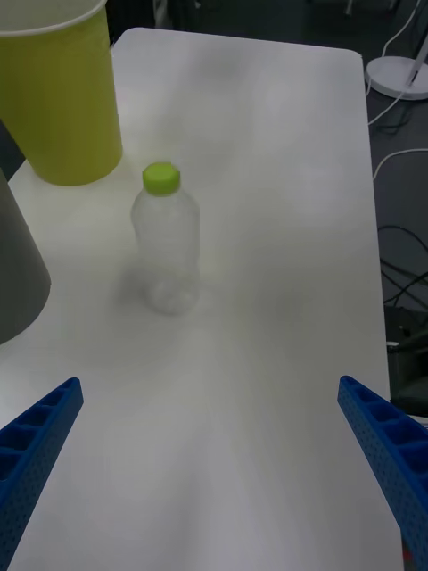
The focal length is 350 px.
Operator: Judging by the image, how wide do you think the bottle is? [cm] Roughly is fine. Return JSON.
Robot: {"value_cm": 6}
Operator: How do the green bin and the bottle compare, which is closer to the camera? Return JSON.
Robot: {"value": "bottle"}
